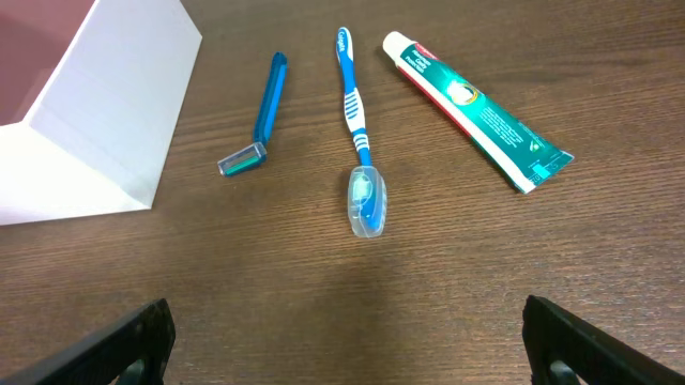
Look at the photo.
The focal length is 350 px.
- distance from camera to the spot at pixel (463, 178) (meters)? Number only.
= 0.204
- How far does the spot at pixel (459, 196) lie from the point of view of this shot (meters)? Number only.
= 0.199
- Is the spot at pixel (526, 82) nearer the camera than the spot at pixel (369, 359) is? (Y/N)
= N
